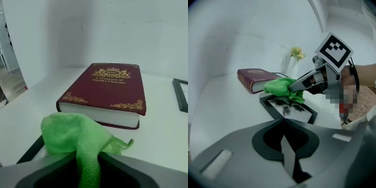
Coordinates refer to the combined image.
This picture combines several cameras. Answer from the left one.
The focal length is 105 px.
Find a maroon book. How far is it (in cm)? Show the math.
Pixel: (107, 86)
Edge pixels: (68, 87), (145, 99)
Size in pixels = √((145 − 68)² + (99 − 87)²) = 78 px
True size ≈ 15.3 cm
Distance = focal length × true size / size in pixels = 105 × 15.3 / 78 = 20.6 cm
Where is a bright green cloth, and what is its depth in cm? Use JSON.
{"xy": [75, 134], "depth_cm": 11.4}
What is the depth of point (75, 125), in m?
0.12
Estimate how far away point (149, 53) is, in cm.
31.1
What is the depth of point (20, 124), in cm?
21.0
